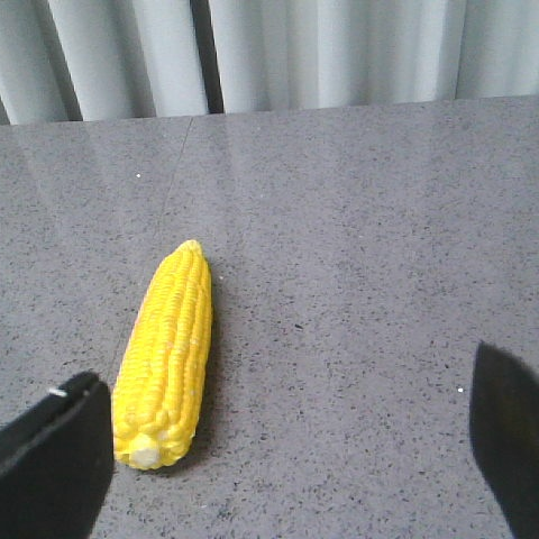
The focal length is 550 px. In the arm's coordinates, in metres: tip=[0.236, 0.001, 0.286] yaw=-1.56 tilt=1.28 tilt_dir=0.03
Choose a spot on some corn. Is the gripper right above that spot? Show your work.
Corn: at (166, 354)
Where the gripper would land: below the picture
Offset right in the picture ~ -0.082 m
Offset up in the picture ~ 0.136 m
Picture right, in the arm's axes = (cos(yaw), sin(yaw)) = (cos(-1.56), sin(-1.56)) = (0.011, -1.000)
Picture up, in the arm's axes = (-sin(yaw), cos(yaw)) = (1.000, 0.011)
Move = offset right * picture right + offset up * picture up = -0.082 * (0.011, -1.000) + 0.136 * (1.000, 0.011) = (0.135, 0.083) m
New position = tip + move = (0.236, 0.001) + (0.135, 0.083) = (0.371, 0.084) m
Length of the move = sqrt(0.135**2 + 0.083**2) = 0.158 m
Lined up (within 0.02 m)? 0.158 >= 0.02, so no
